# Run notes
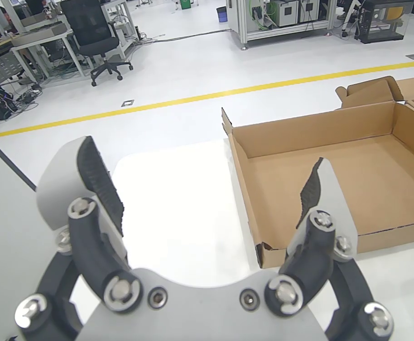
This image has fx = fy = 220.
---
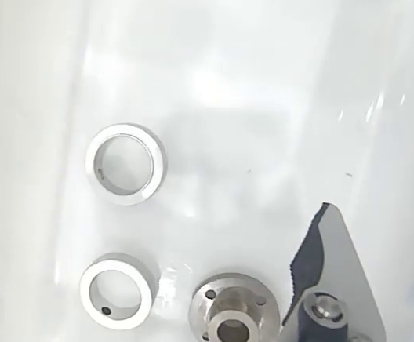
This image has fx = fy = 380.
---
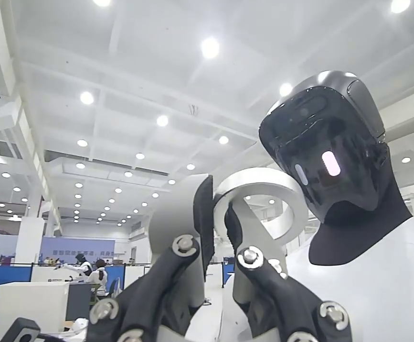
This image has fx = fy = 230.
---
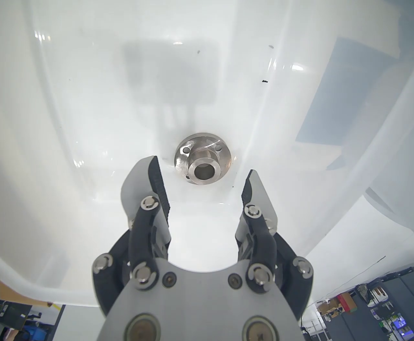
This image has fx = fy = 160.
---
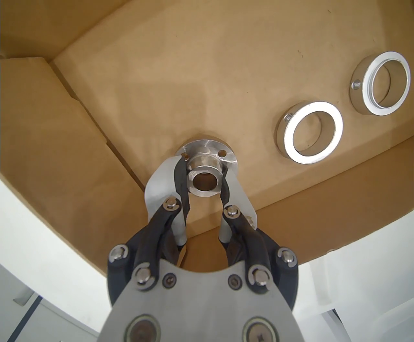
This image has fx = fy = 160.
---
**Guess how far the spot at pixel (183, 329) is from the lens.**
5 cm

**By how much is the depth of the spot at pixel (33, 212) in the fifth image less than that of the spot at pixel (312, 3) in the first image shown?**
246 cm

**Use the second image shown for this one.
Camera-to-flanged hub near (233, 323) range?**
23 cm

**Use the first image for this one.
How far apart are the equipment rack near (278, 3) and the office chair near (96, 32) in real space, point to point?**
243 cm

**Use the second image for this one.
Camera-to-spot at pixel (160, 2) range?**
22 cm

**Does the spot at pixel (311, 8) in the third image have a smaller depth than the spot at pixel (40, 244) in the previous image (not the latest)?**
no

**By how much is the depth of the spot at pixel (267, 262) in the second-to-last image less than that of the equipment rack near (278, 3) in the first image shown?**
248 cm

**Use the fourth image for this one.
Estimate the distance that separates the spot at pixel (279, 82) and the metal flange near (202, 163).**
9 cm

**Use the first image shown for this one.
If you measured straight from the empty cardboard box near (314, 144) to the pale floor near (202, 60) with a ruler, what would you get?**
275 cm

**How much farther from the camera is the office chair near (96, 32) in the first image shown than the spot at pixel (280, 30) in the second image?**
243 cm

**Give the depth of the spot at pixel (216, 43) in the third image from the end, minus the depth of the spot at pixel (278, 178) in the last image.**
409 cm

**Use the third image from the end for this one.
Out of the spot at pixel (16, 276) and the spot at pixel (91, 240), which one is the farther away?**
the spot at pixel (91, 240)

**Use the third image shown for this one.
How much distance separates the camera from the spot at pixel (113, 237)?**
768 cm

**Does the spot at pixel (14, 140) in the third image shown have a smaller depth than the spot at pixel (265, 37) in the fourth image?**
no

